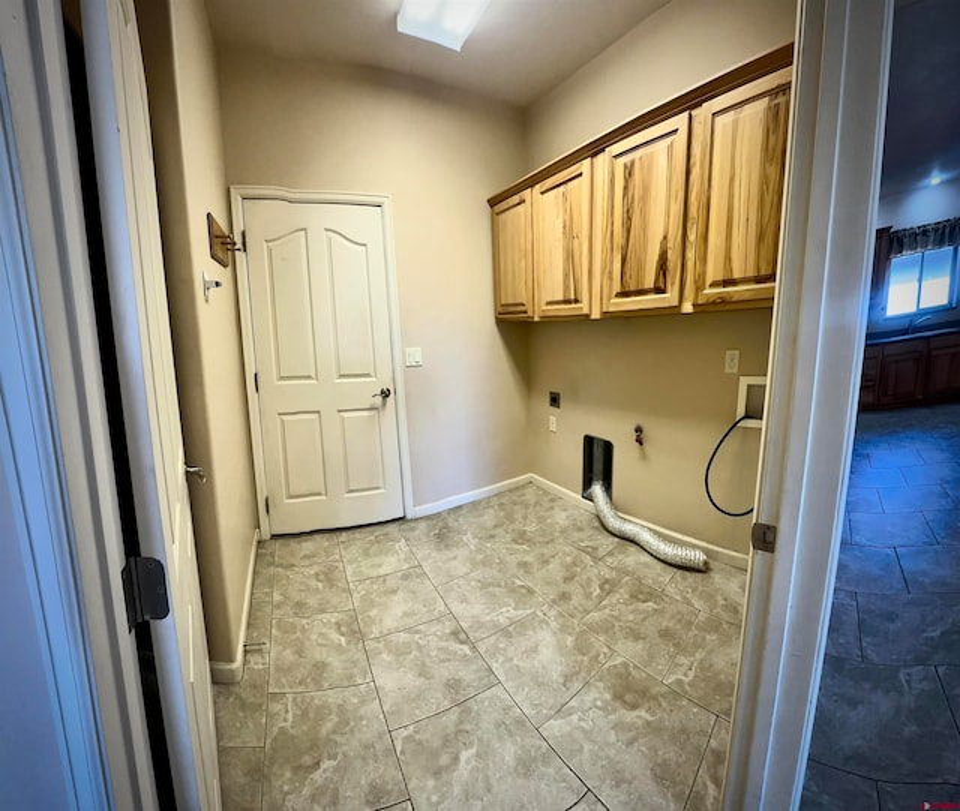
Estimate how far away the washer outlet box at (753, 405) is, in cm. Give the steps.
Edge pixels: (753, 376), (748, 427)
True size: about 26.2 cm
Apparent size = sqrt((753 - 748)^2 + (427 - 376)^2) = 51 px
Focal length: about 400 px
Depth = focal length * true size / apparent size = 400 * 26.2 / 51 = 205.5 cm
